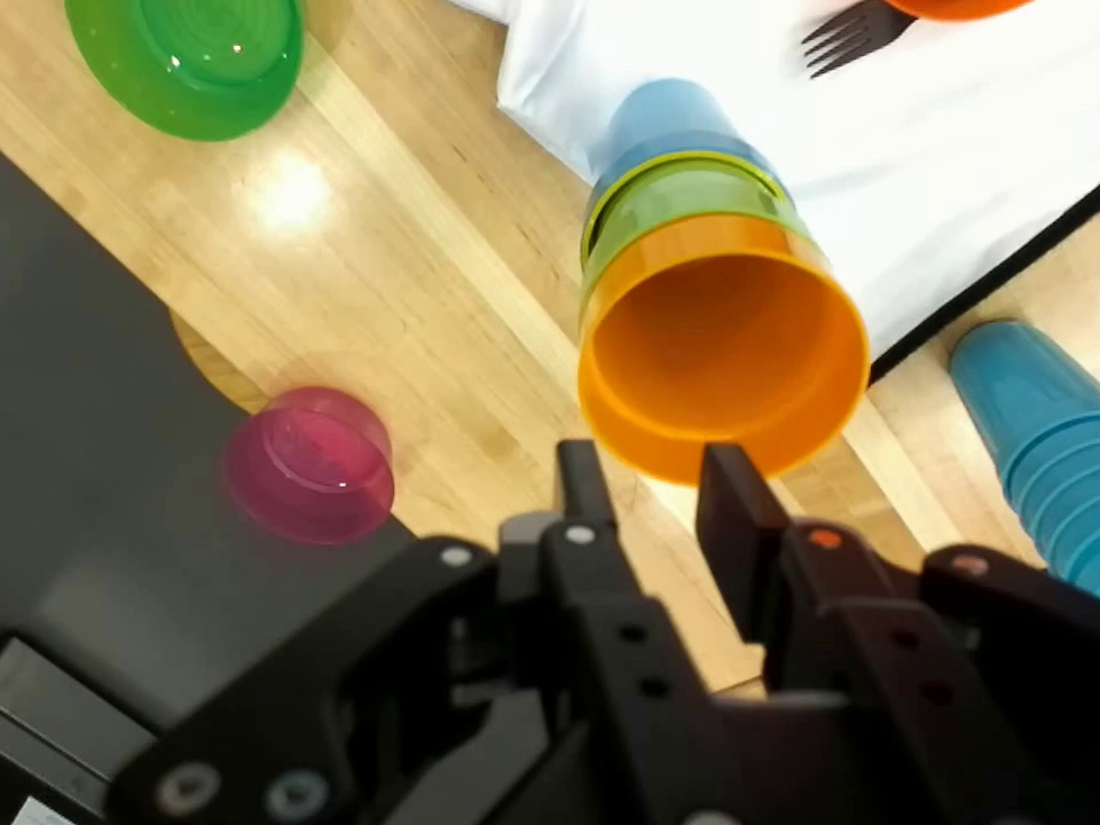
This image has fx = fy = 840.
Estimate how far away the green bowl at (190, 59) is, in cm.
41.8
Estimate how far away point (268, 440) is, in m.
0.585
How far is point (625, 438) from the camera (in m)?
0.304
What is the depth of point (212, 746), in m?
0.083
